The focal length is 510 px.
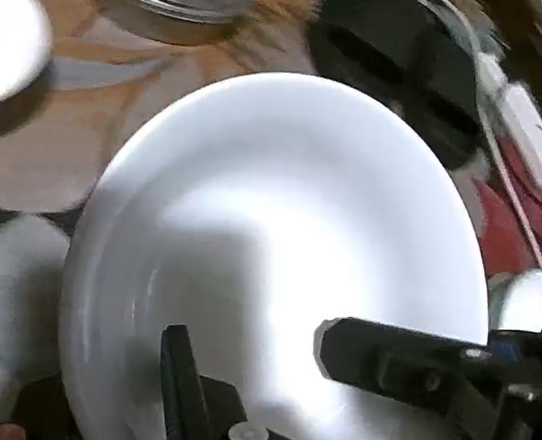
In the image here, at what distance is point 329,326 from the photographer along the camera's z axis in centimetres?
14.4

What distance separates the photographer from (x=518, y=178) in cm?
54.8

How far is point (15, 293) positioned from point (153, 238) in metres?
0.146

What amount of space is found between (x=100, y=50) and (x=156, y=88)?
46mm

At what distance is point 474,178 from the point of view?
486mm

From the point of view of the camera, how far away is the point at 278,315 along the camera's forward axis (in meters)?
0.139

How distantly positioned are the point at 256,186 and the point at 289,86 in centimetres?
2.9

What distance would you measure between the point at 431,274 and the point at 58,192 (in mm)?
202

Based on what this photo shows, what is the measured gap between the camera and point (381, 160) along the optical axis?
13.0cm

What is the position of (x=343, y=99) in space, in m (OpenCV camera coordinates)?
(0.018, -0.029, 0.120)

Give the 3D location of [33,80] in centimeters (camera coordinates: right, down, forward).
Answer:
(-14.2, -8.7, 27.4)

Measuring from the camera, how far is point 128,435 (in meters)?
0.085

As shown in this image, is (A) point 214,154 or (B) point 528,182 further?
(B) point 528,182

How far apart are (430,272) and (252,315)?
5.1cm

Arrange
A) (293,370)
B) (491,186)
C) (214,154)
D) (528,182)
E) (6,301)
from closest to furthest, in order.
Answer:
1. (214,154)
2. (293,370)
3. (6,301)
4. (491,186)
5. (528,182)

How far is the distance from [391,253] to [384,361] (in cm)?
3.1

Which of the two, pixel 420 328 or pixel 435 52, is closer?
pixel 420 328

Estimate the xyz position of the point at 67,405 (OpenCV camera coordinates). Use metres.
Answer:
(-0.036, 0.035, 0.083)

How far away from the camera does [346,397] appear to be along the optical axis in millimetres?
137

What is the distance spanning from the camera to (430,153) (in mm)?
130

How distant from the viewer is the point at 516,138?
568mm

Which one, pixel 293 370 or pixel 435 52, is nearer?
pixel 293 370

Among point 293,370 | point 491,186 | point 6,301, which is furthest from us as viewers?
point 491,186
